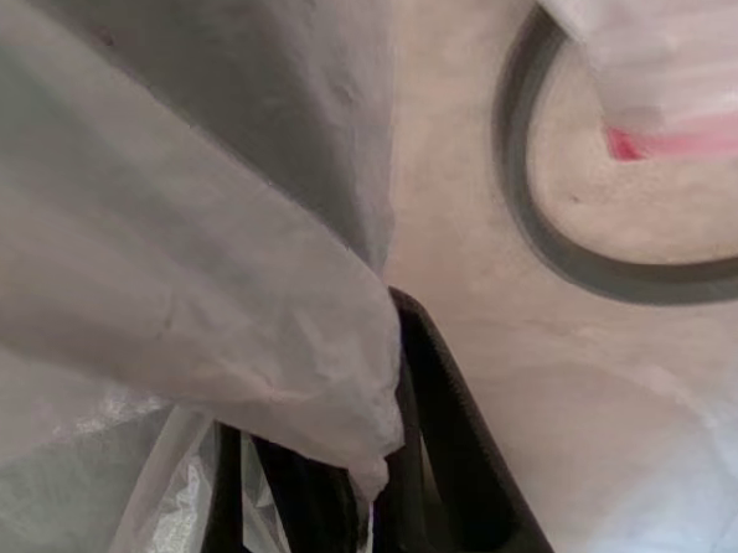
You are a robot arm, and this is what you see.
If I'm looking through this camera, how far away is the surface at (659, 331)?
~49.3cm

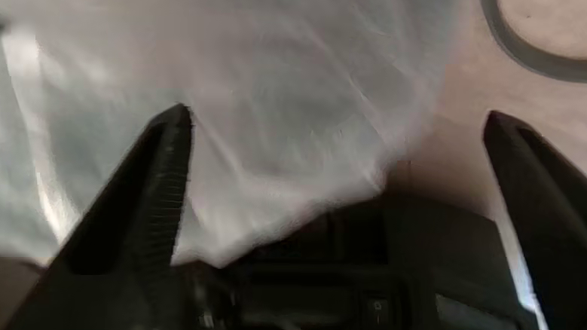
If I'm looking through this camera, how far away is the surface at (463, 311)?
~45.3cm

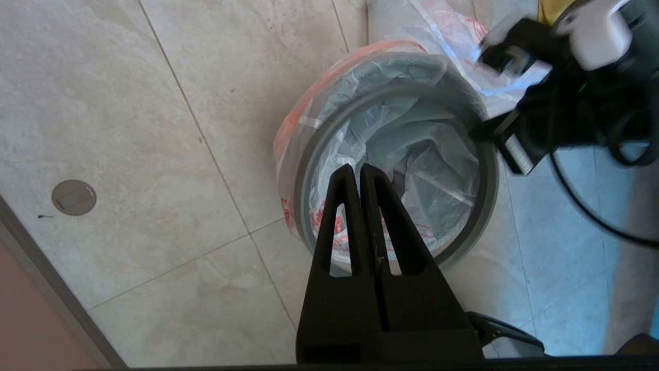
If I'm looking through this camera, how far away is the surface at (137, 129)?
~56.2cm

